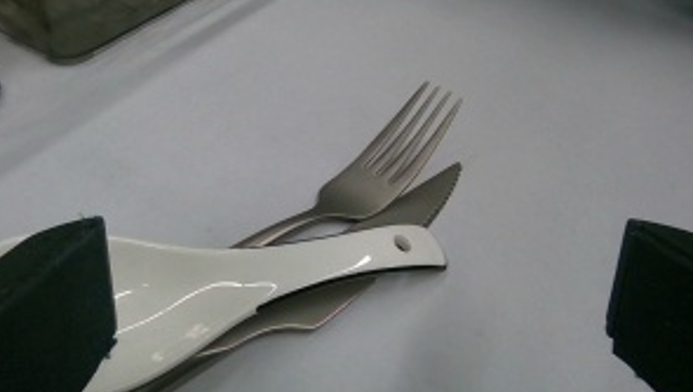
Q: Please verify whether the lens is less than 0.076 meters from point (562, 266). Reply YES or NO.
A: NO
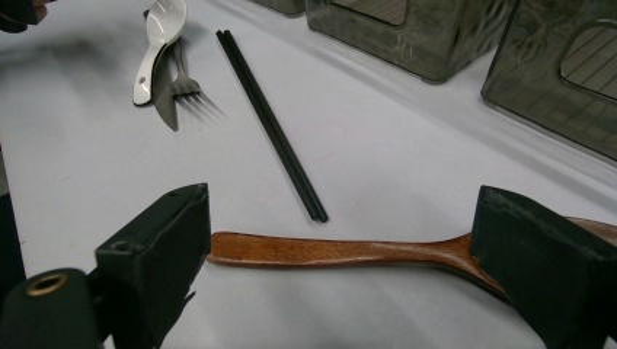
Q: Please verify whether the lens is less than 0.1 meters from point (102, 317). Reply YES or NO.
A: YES
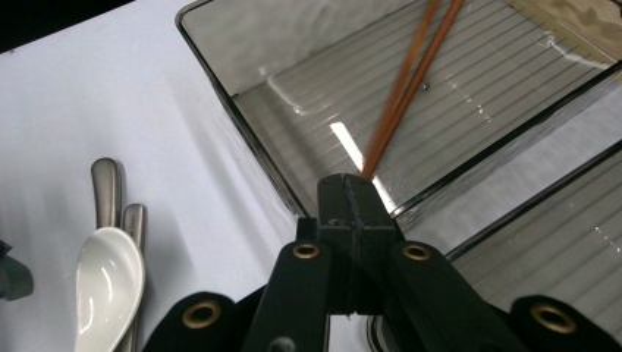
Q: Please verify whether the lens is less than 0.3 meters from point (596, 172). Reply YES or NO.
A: YES
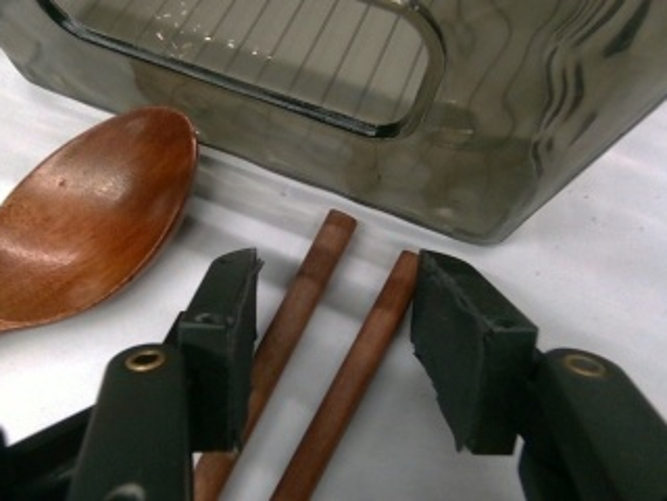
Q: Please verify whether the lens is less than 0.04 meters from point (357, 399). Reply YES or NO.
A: NO
